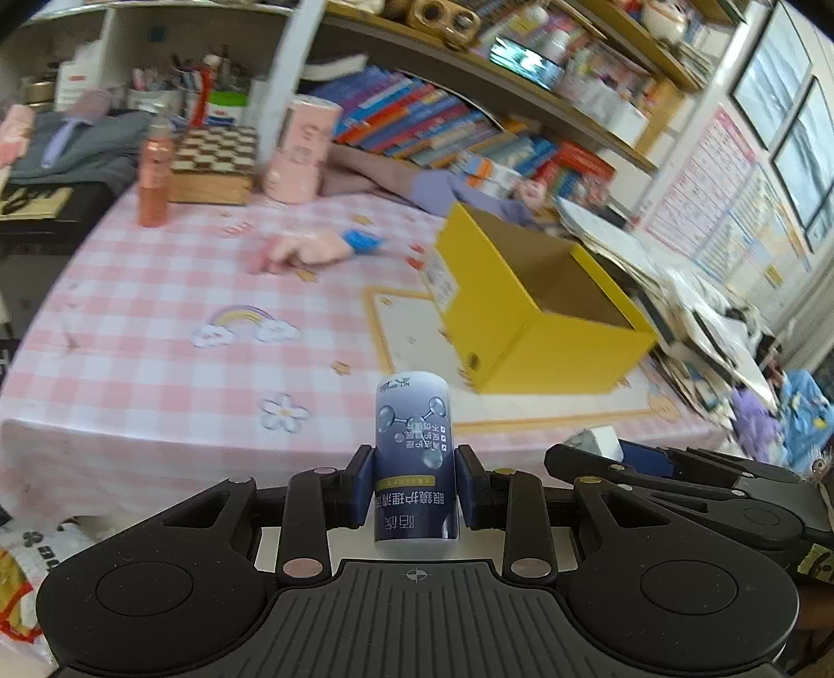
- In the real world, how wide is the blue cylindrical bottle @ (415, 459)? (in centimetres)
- 2.8 cm wide.
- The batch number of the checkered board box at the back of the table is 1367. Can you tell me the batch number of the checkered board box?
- The batch number of the checkered board box is 1367.
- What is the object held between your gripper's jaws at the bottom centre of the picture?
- It is a blue cylindrical bottle with a white end and a printed label.
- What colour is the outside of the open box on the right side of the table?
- Bright yellow
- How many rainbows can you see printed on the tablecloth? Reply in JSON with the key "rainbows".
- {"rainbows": 1}
